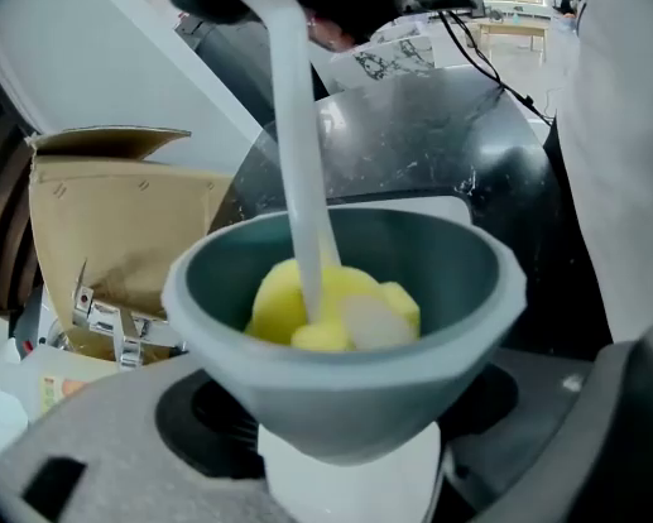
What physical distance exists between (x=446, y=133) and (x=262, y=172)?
0.978 ft

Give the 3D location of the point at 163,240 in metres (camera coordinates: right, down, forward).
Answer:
(-0.271, -0.030, 0.263)

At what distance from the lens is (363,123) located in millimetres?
237

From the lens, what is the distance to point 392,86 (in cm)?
24.1

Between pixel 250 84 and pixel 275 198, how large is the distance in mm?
819

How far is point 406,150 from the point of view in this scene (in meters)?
0.185

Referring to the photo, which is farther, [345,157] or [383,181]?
[345,157]

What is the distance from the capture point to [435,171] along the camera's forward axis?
0.525ft

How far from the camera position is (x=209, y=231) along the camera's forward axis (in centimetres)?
33.9

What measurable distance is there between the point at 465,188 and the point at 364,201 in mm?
99

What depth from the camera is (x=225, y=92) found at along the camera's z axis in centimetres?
48.6

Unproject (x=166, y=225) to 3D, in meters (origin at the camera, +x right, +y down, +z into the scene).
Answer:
(-0.267, -0.055, 0.263)

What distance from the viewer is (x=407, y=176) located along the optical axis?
17.4 cm

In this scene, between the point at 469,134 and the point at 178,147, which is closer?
the point at 469,134

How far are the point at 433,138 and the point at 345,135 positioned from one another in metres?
0.128

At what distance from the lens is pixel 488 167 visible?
0.133 metres

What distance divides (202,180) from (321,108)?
27.4 centimetres

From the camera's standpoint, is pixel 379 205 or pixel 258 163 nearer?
pixel 379 205

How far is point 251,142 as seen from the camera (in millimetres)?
620

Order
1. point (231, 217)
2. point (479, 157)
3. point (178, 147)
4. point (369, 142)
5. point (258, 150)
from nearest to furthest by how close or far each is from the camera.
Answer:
1. point (479, 157)
2. point (369, 142)
3. point (231, 217)
4. point (258, 150)
5. point (178, 147)

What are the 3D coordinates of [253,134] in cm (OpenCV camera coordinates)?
(-28.8, -48.4, 62.1)

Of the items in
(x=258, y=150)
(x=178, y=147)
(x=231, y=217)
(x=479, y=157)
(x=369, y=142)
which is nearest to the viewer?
(x=479, y=157)

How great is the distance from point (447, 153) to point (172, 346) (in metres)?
0.450
